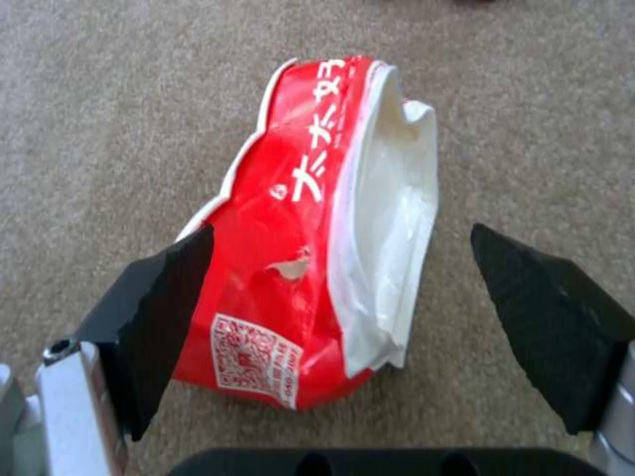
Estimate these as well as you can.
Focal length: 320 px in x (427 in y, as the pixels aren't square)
### Which sits closer to the camera, the point at (x=120, y=244) or the point at (x=508, y=282), in this frame?
the point at (x=508, y=282)

### Which is more close to camera, the point at (x=221, y=133) or the point at (x=184, y=393)?
the point at (x=184, y=393)

### depth of the point at (x=329, y=320)
10 cm

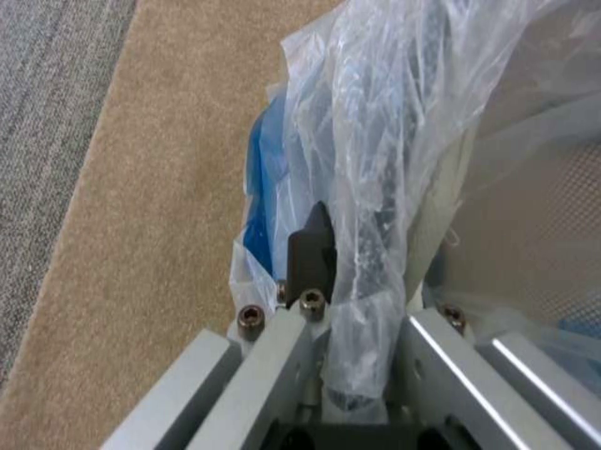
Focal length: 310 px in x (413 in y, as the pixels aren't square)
### Which sits closer to the camera, the point at (x=225, y=190) or the point at (x=162, y=338), in this frame?
the point at (x=162, y=338)

### Which is more close to camera, the point at (x=85, y=287) or the point at (x=485, y=379)?
the point at (x=485, y=379)

### depth of the point at (x=346, y=316)
10 cm

